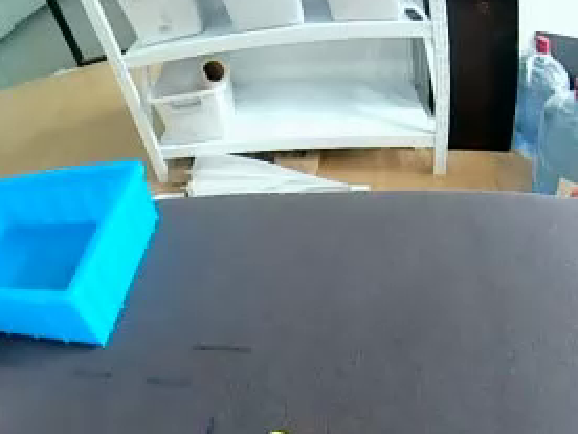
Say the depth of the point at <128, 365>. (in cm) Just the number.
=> 31.5
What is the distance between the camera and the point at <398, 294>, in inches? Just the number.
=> 13.7
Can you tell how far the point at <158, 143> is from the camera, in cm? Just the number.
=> 167.8
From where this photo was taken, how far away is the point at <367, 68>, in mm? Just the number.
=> 1806
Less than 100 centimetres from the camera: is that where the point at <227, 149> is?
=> No.
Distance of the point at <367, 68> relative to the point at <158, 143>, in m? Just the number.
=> 0.938
